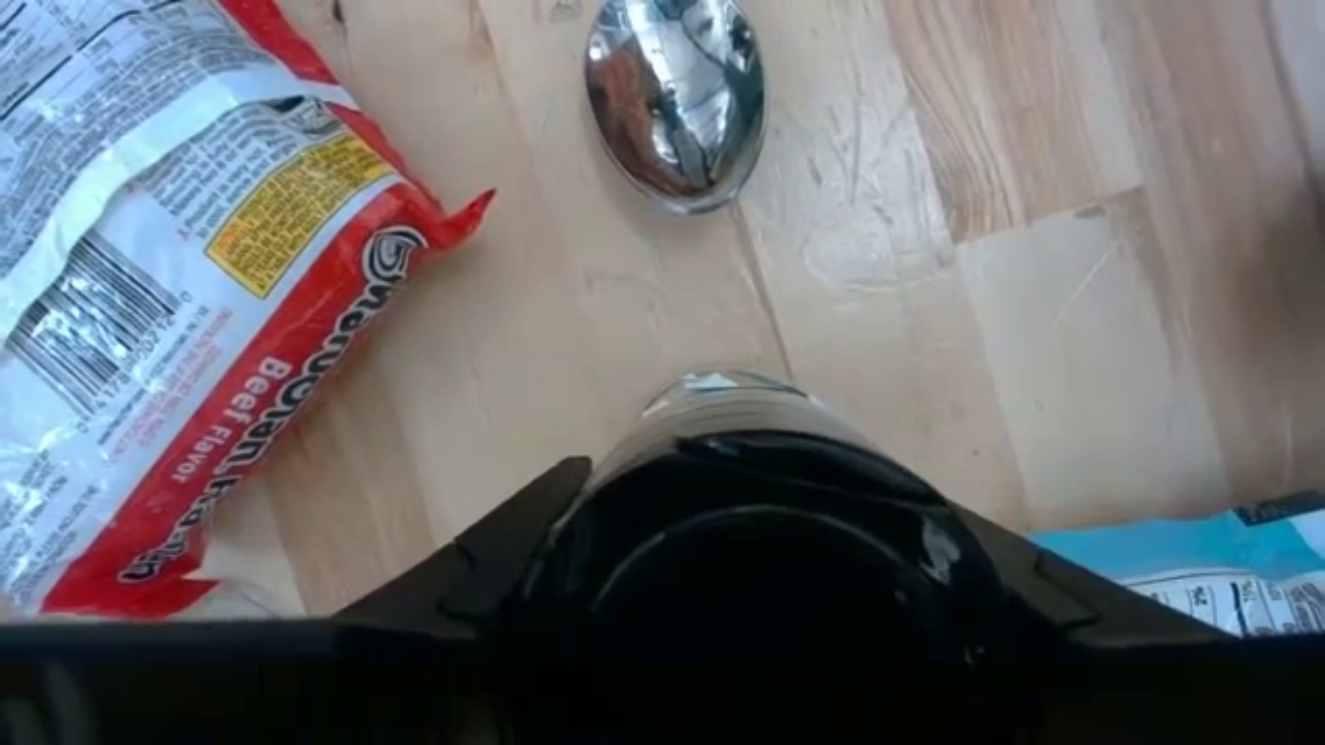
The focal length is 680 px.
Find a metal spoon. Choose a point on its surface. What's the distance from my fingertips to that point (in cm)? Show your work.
Where the fingertips would meet: at (728, 492), depth: about 10.9 cm
Metal spoon: at (673, 104), depth: about 13.4 cm
Ahead = object depth - fingertip depth = 13.4 - 10.9 = 2.5 cm
Right of the fingertips: about -0.8 cm
Down from the fingertips: about -7.3 cm
Distance = sqrt(ahead^2 + right^2 + down^2) = sqrt(2.5^2 + (-0.8)^2 + (-7.3)^2) = 7.8 cm
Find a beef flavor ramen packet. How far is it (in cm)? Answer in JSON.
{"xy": [168, 292], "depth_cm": 12.6}
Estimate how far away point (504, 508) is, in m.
0.086
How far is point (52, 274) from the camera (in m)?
0.127
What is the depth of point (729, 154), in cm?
13.6
